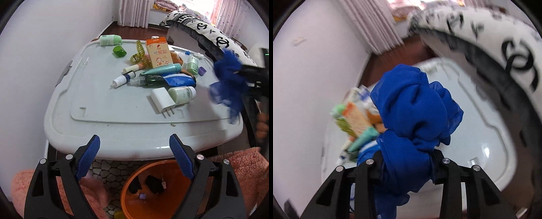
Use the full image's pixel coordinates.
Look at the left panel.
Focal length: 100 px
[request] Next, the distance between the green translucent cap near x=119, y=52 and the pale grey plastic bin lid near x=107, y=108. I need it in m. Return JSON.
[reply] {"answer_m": 0.212}
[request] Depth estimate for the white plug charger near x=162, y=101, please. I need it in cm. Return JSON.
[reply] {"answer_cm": 21.3}
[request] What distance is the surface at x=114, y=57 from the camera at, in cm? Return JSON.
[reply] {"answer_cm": 31.6}
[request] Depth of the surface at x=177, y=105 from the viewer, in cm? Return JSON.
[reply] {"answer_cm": 24.1}
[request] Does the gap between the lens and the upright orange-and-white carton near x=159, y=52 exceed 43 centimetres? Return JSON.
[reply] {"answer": false}
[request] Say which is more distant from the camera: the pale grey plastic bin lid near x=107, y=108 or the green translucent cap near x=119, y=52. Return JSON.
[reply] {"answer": "green translucent cap"}
